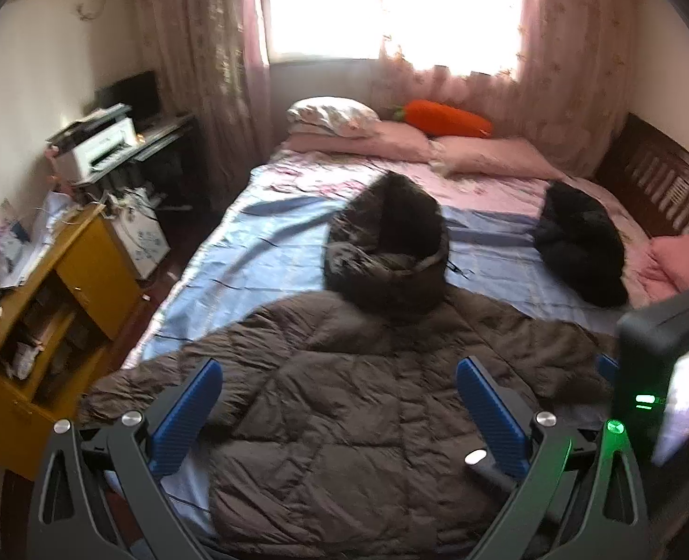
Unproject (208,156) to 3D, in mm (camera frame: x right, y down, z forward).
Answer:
(-849, -774, 1539)

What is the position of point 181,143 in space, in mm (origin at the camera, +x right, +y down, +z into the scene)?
(-974, -820, 1380)

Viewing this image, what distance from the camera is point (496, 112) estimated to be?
1.22 m

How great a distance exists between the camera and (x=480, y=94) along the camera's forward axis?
3.847ft

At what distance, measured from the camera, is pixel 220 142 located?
1.46 m

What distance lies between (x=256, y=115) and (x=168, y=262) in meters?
0.98

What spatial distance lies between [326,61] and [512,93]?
1.02 m

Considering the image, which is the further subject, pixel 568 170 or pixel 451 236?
pixel 568 170

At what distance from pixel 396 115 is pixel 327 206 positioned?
81.0cm

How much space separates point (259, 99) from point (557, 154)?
177.6cm

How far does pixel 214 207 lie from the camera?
1785 mm

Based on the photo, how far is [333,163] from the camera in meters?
1.16

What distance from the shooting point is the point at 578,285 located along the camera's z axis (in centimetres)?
63.2

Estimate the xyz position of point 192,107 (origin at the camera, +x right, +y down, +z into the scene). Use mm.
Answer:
(-925, -1066, 1353)

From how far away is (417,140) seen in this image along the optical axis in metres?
1.21

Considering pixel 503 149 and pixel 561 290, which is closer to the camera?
pixel 561 290

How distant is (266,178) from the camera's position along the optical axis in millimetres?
1072

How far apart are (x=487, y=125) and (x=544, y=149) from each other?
0.43m

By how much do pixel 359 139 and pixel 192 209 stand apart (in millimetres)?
1193

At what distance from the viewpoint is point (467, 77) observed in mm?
1124

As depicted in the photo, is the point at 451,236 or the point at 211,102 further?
the point at 211,102
